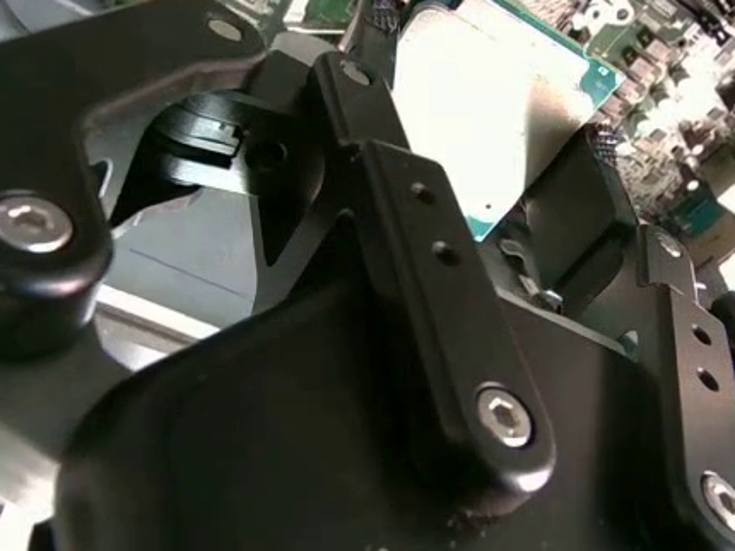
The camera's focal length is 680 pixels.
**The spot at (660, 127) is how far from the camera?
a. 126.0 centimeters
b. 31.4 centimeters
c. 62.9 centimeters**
b

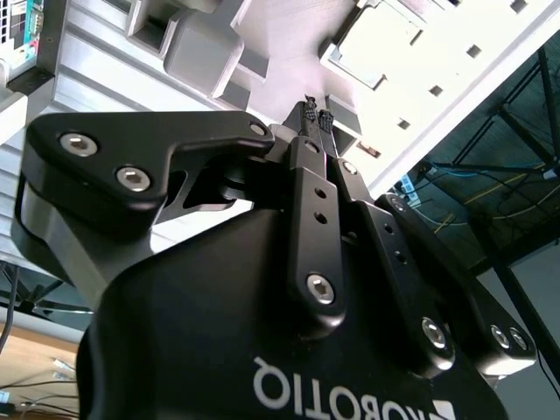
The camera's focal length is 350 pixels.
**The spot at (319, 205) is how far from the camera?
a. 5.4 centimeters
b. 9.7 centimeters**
b

